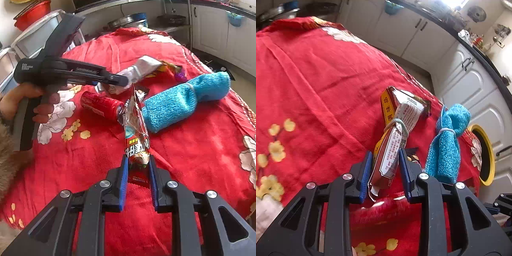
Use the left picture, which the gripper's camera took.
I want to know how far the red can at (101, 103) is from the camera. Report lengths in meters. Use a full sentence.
From the viewpoint of this photo, the red can at (101, 103) is 0.209 meters away.
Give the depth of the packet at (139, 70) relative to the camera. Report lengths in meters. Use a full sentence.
From the viewpoint of this photo, the packet at (139, 70) is 0.223 meters away.
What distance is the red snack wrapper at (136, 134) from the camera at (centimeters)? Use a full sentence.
The range from the camera to the red snack wrapper at (136, 134) is 12.5 centimeters.
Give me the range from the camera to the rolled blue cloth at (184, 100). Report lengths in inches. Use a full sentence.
The rolled blue cloth at (184, 100) lies at roughly 6.7 inches from the camera.
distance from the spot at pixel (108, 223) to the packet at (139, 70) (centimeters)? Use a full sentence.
Between the spot at pixel (108, 223) and the packet at (139, 70), the distance is 24.6 centimeters.
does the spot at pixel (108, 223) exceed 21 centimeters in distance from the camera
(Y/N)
N
